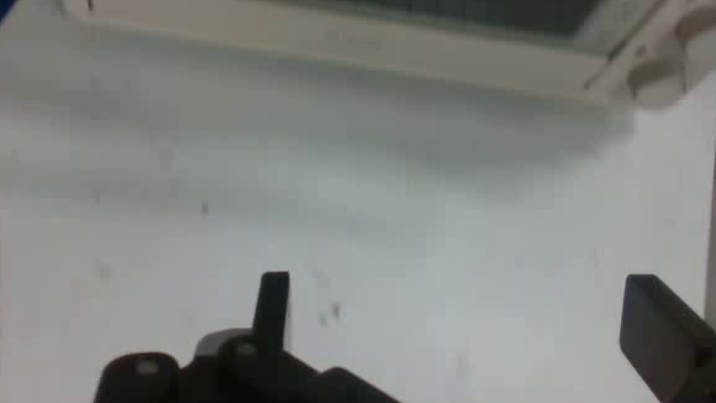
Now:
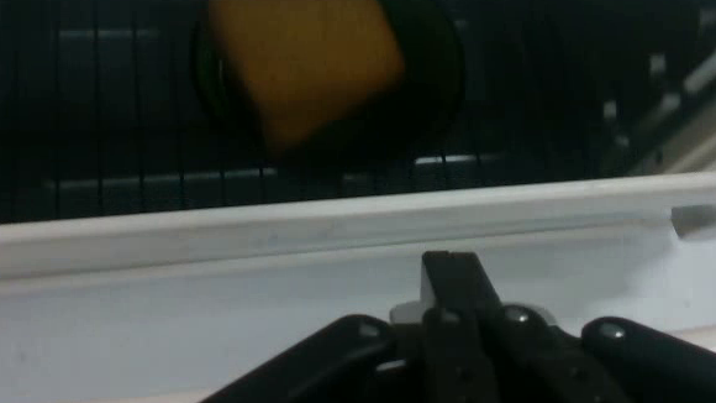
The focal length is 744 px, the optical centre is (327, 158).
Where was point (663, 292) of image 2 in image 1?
[616, 153]
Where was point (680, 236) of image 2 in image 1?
[633, 93]
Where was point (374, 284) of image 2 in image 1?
[390, 95]
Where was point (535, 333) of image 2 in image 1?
on the gripper
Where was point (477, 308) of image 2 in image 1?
on the gripper
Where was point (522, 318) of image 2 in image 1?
on the gripper
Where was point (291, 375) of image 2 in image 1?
on the gripper
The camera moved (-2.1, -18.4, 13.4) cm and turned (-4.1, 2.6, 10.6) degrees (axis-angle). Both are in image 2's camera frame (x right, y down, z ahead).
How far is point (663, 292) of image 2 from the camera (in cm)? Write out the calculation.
Match in image 1: (616, 153)
Lens distortion: small
With the camera's turn undone = (616, 153) rotated by (4.1, -2.6, -10.6) degrees = (569, 51)
Shift in y = 51 - 292 = -241 px
Pixels from centre = 51 - 158 = -107 px
Depth = (focal length * move down - pixels from centre * move ahead) / shift = (744 * (-18.4) - (-107) * 13.4) / (-241) = (-13689.6 - (-1433.8)) / (-241) = -12255.8 / (-241) = 50.9 cm
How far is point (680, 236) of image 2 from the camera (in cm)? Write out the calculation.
Match in image 1: (633, 93)
Lens distortion: small
With the camera's turn undone = (633, 93) rotated by (4.1, -2.6, -10.6) degrees = (576, -11)
Shift in y = -11 - 236 = -247 px
Pixels from centre = -11 - 158 = -169 px
Depth = (focal length * move down - pixels from centre * move ahead) / shift = (744 * (-18.4) - (-169) * 13.4) / (-247) = (-13689.6 - (-2264.6)) / (-247) = -11425 / (-247) = 46.3 cm
